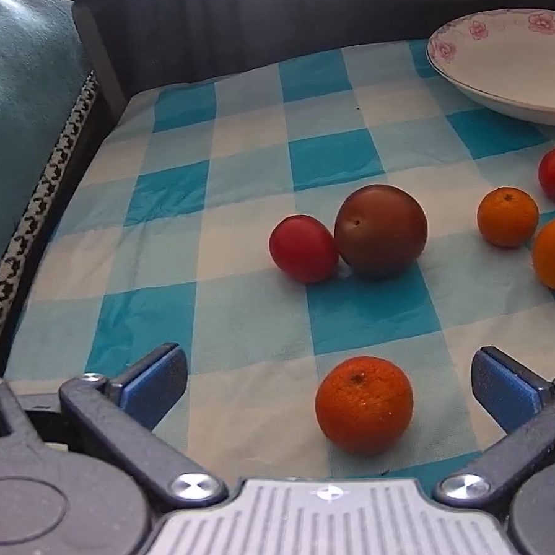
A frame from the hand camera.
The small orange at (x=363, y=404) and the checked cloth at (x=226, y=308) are 9.7 centimeters apart.
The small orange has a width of 3.4 centimeters.
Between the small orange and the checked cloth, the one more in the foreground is the small orange.
